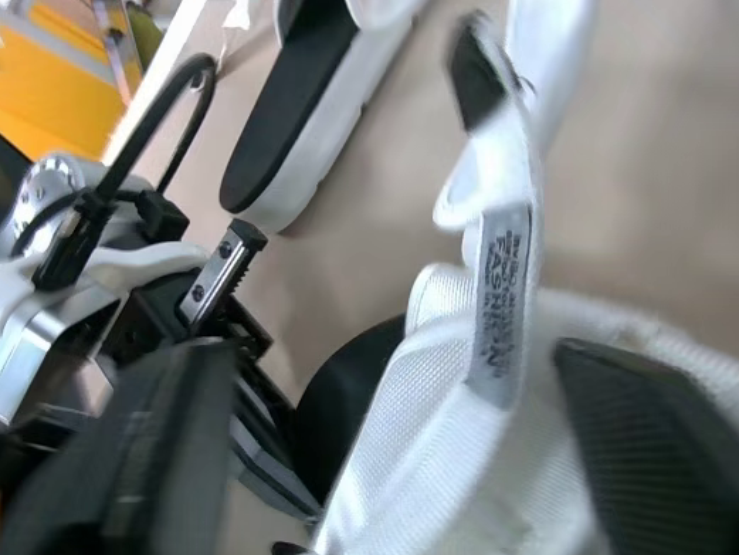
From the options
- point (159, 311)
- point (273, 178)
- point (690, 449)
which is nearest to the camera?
point (690, 449)

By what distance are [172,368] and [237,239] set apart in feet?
0.413

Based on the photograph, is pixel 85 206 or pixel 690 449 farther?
pixel 85 206

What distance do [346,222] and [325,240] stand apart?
0.048 ft

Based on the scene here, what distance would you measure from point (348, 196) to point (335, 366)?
95mm

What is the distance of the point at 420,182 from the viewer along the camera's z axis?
235mm

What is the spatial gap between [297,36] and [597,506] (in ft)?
0.917

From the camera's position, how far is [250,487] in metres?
0.199

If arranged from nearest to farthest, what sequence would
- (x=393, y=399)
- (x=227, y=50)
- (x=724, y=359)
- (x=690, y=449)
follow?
1. (x=690, y=449)
2. (x=724, y=359)
3. (x=393, y=399)
4. (x=227, y=50)

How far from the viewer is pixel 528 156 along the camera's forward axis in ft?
0.320

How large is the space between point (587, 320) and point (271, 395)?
144 mm

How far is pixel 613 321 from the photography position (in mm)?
107

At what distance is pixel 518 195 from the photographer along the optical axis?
0.096m

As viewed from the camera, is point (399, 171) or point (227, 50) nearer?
point (399, 171)

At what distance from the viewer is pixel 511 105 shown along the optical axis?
104mm

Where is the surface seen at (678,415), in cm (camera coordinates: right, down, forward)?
(3.9, 1.8, 7.1)

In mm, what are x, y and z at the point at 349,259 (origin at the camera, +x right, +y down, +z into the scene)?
(-9, -8, 248)

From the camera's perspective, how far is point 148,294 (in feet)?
0.659

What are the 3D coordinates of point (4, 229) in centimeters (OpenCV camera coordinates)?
(-17.5, -2.3, 25.5)

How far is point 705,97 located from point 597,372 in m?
0.114

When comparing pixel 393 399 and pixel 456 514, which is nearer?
pixel 456 514

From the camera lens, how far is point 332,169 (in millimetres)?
286

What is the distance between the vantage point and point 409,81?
269mm
